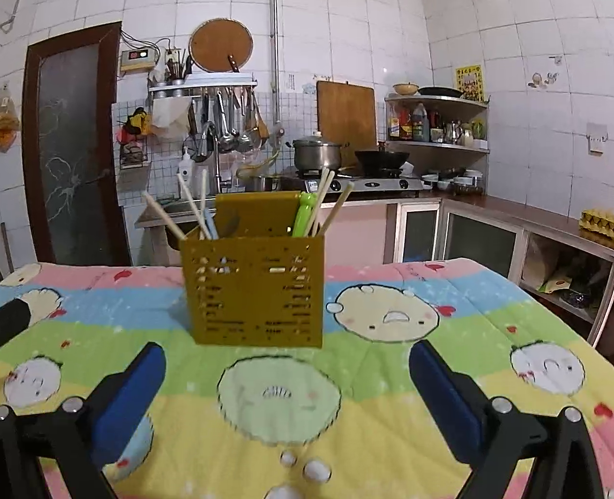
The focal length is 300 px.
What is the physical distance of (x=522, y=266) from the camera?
109.5 cm

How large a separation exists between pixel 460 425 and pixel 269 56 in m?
1.870

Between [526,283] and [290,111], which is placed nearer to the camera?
[526,283]

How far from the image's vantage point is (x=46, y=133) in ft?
3.617

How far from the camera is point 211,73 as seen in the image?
1.368 m

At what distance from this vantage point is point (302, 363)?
0.291m

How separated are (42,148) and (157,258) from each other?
106.5 centimetres

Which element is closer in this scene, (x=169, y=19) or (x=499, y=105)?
(x=169, y=19)

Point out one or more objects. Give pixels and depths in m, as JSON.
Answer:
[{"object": "cloth-covered table", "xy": [526, 348], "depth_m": 0.260}]

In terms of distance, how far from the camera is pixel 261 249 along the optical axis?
11.49 inches

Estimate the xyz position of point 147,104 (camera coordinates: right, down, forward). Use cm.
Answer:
(-84.3, -79.4, 130.1)

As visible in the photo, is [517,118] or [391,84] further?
[391,84]

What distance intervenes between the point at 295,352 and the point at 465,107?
6.759ft

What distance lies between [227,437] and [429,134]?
6.769 ft

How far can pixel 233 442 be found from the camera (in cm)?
19.2

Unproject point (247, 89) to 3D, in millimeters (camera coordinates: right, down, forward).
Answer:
(-317, -892, 1461)

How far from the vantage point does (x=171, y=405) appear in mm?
221

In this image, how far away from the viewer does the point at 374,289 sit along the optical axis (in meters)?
0.433
